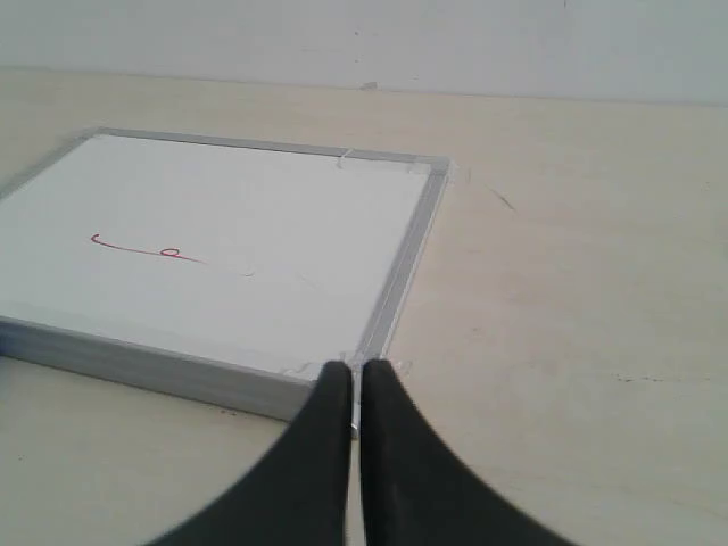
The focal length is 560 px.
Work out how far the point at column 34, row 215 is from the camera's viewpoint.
50.1 centimetres
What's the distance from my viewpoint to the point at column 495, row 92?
65.2 centimetres
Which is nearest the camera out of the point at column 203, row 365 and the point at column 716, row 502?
the point at column 716, row 502
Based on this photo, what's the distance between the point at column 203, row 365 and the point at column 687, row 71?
55.7 centimetres
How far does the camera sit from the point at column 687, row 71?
58.1 centimetres
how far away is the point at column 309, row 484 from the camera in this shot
7.2 centimetres
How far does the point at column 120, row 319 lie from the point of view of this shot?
38.6 centimetres
